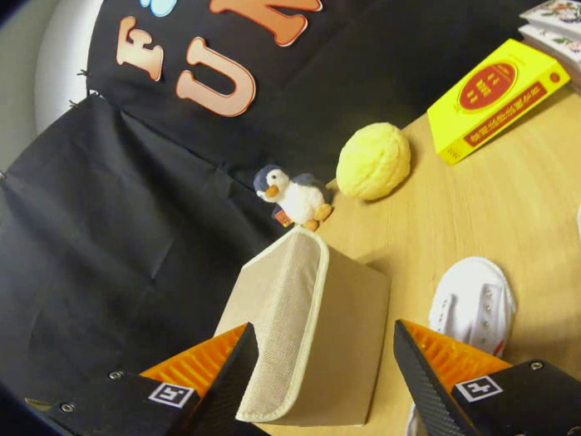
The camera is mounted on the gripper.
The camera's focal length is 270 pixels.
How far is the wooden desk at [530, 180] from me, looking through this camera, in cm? 23.0
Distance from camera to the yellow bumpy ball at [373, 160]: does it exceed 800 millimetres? no
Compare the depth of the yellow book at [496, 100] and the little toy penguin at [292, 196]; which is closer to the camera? yellow book
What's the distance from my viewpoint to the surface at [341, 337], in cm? 26.7
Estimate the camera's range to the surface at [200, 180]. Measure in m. 1.162
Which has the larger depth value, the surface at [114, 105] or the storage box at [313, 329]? surface at [114, 105]
